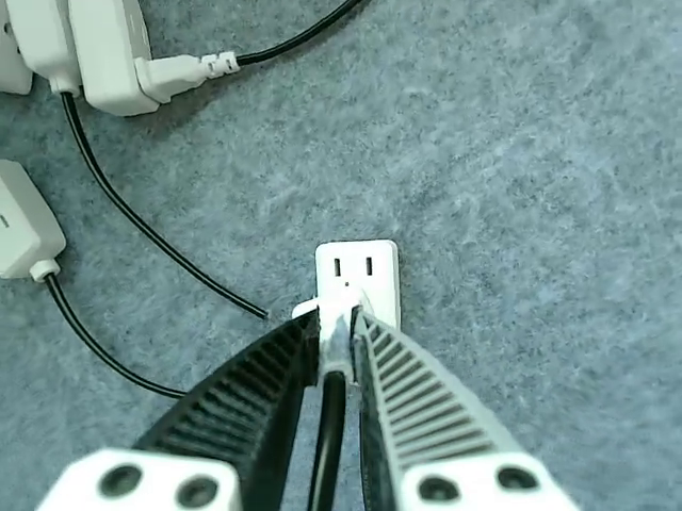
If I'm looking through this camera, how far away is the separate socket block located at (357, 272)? 7.1in.
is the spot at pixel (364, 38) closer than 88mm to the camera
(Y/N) N.
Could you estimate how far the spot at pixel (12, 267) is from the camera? 8.0in.
